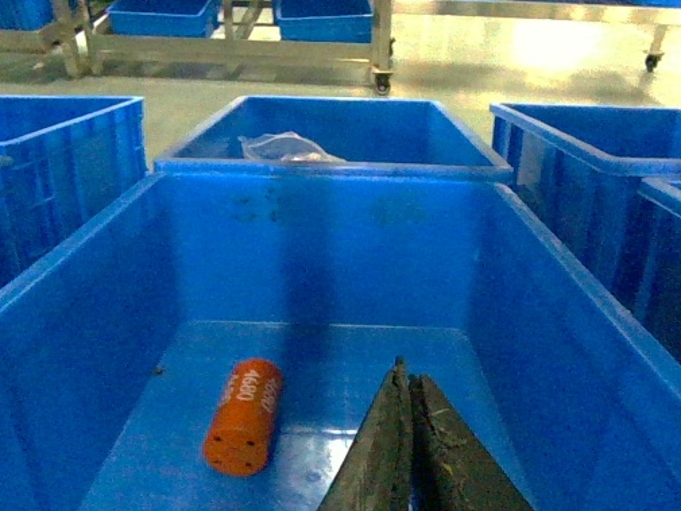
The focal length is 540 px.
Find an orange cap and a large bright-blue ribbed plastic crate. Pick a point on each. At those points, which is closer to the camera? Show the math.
Orange cap: pixel (238, 441), depth ≈ 36.3 cm
Large bright-blue ribbed plastic crate: pixel (76, 147), depth ≈ 71.4 cm
Depths: 36.3 < 71.4
Closer to the camera: orange cap
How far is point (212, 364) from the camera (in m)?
0.487
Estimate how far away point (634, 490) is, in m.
0.236
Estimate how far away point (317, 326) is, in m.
0.546
